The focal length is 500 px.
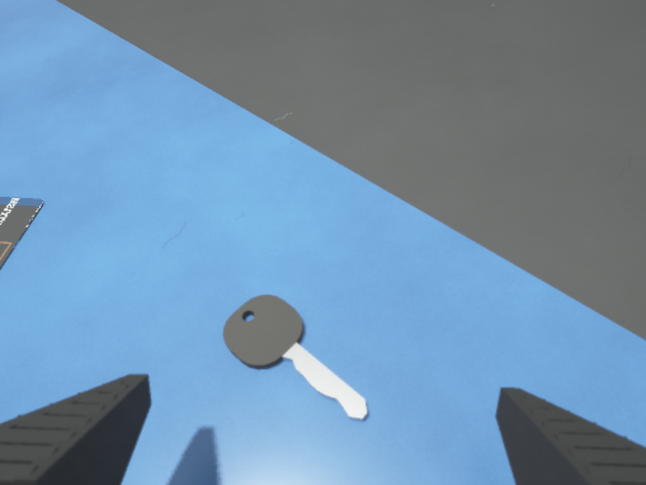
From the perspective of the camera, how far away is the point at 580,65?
9.07 inches

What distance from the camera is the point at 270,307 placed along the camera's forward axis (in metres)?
0.161

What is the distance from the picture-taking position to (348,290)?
16.6 cm

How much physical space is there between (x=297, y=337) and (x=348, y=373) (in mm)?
19

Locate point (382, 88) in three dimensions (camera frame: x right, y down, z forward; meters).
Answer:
(0.028, -0.071, 0.236)

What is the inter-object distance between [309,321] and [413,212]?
5.7 centimetres

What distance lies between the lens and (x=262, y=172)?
20.7 centimetres

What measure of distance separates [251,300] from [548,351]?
0.092 meters

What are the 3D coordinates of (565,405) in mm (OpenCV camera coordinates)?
(66, 44, 134)

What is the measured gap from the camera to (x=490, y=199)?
0.608ft

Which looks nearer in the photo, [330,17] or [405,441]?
[405,441]

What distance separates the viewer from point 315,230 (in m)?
0.184

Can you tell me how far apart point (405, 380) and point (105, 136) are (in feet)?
0.574

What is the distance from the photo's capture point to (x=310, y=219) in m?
0.187

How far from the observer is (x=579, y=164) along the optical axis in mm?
192

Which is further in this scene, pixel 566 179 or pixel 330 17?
pixel 330 17
